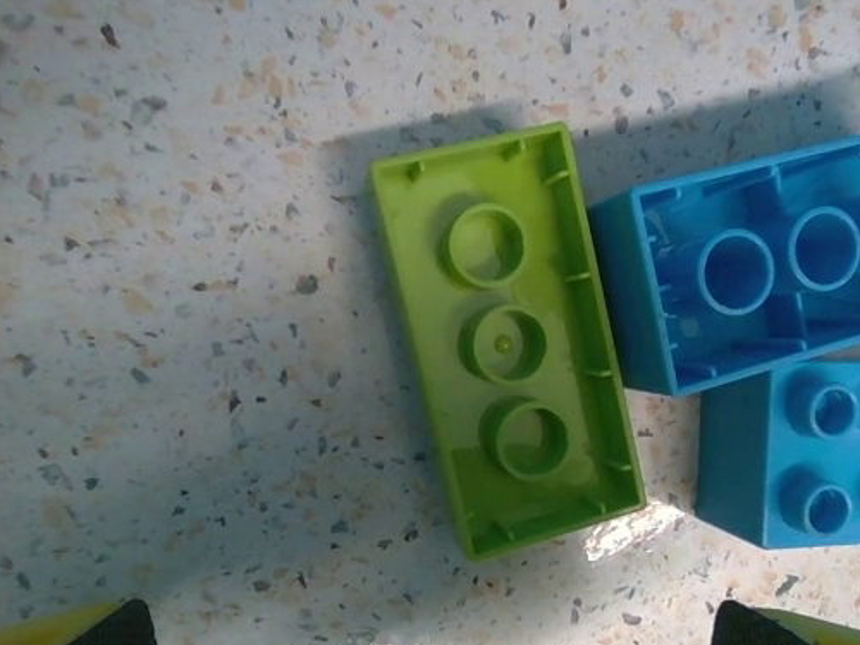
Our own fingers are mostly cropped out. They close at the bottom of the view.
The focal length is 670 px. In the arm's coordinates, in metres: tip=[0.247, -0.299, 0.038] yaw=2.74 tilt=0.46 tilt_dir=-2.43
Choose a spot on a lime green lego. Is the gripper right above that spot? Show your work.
Lime green lego: at (484, 215)
Where the gripper would land: (402, 578)
Gap right in the image ≈ 0.011 m
Gap up in the image ≈ 0.062 m
Image right, in the arm's axes = (cos(yaw), sin(yaw)) = (cos(2.74), sin(2.74)) = (-0.920, 0.391)
Image up, in the arm's axes = (-sin(yaw), cos(yaw)) = (-0.391, -0.920)
Move = gap right × image right + gap up × image up = 0.011 × (-0.920, 0.391) + 0.062 × (-0.391, -0.920) = (-0.034, -0.053) m
New position = tip + move = (0.247, -0.299) + (-0.034, -0.053) = (0.213, -0.352) m
Length of the move = √((-0.034)² + (-0.053)²) = 0.063 m
Lined up (within 0.02 m)? 0.063 ≥ 0.02, so no
